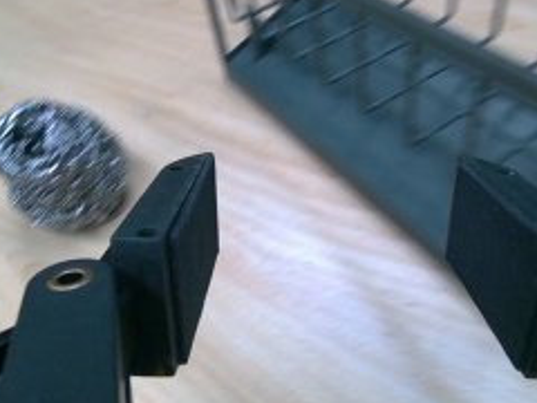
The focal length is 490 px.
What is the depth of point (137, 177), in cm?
25.9
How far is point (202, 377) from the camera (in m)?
0.181
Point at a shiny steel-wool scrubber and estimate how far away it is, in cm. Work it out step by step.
Position in the image: (61, 162)
Opposite edges: (6, 111), (111, 216)
Size in the image = sqrt((111 - 6)^2 + (216 - 111)^2) = 148 px
Actual size ≈ 6.5 cm
Distance = focal length * actual size / size in the image = 490 * 6.5 / 148 = 21.5 cm
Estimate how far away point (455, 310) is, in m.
0.187
